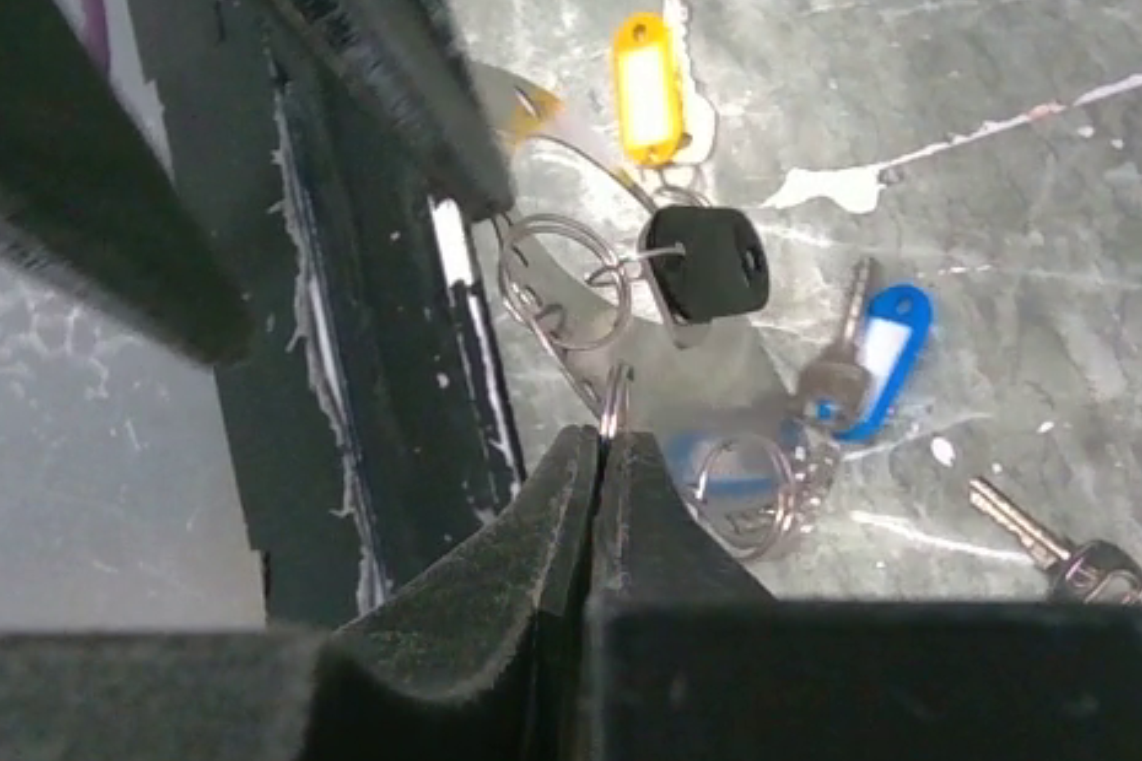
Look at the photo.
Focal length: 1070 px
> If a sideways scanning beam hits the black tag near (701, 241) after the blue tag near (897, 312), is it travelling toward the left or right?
Left
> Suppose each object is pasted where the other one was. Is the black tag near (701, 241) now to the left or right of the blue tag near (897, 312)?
Right
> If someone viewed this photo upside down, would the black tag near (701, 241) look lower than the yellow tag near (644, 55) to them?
No
